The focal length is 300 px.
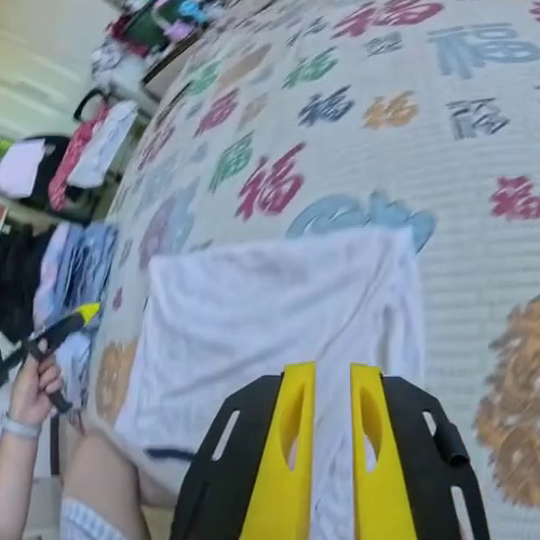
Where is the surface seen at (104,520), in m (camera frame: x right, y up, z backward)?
(-0.295, -0.356, -0.339)

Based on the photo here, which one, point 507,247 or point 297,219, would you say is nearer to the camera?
point 507,247

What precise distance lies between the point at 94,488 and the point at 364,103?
693 mm

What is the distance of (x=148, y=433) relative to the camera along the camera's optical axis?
37.7cm

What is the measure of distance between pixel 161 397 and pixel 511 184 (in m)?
0.457

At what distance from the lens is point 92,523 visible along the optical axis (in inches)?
12.80

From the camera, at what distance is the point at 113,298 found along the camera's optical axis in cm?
60.4

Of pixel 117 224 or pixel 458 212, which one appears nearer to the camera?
pixel 458 212

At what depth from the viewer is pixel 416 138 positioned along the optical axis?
27.2cm

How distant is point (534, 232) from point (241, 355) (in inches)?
11.25

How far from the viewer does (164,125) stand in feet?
2.831

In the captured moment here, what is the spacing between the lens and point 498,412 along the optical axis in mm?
140

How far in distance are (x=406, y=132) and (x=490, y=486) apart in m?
0.320

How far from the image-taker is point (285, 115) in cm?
43.2

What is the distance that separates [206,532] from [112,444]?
0.579 m

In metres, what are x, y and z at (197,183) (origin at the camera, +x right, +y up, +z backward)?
(-0.124, 0.150, -0.524)

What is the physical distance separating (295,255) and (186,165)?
0.393 m

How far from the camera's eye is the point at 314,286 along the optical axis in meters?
0.277

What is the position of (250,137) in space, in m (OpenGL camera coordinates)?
(-0.036, 0.205, -0.468)

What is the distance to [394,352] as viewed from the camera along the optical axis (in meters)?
0.205

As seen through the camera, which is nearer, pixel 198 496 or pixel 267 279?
pixel 198 496

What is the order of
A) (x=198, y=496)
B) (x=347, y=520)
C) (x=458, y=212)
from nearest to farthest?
1. (x=198, y=496)
2. (x=347, y=520)
3. (x=458, y=212)

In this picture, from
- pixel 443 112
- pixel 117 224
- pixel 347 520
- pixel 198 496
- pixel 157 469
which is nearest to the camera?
pixel 198 496
